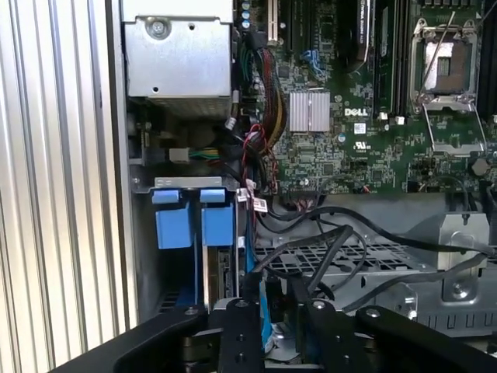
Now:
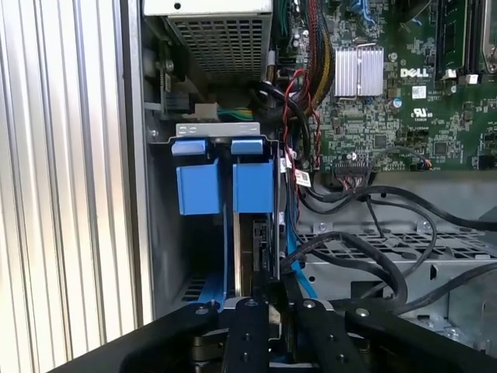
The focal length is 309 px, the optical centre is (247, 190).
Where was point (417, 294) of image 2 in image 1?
[350, 300]
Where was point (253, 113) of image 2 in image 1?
[219, 151]
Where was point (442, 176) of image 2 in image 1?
[379, 197]
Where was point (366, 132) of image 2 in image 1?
[316, 161]
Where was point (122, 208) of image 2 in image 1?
[101, 226]
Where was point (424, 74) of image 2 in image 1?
[364, 113]
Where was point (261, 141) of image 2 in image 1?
[223, 192]
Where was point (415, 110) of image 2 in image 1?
[357, 143]
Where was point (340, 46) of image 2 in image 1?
[294, 88]
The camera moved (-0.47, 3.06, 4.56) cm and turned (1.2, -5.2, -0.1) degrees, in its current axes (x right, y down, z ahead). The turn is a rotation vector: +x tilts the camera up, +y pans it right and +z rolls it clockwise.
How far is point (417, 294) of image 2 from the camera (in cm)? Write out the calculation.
Same point in image 1: (350, 300)
Lens distortion: small
Without the rotation = (350, 300) rotated by (-1.2, 5.2, 0.1) degrees = (383, 312)
Parallax in x = 383 − 417 = -34 px
Pixels from centre = 383 − 247 = 136 px
Depth = (focal length × move right − pixels from centre × move ahead) ÷ parallax = (309 × (-0.47) − 136 × 4.56) ÷ (-34) = (-145.23 − 620.16) ÷ (-34) = -765.39 ÷ (-34) = 22.5 cm
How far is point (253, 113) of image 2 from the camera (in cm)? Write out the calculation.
Same point in image 1: (219, 151)
Lens distortion: small
Without the rotation = (219, 151) rotated by (-1.2, 5.2, 0.1) degrees = (247, 158)
Parallax in y = 158 − 113 = 45 px
Pixels from centre = 158 − 190 = -32 px
Depth = (focal length × move down − pixels from centre × move ahead) ÷ parallax = (309 × 3.06 − (-32) × 4.56) ÷ 45 = (945.54 − (-145.92)) ÷ 45 = 1091.46 ÷ 45 = 24.3 cm
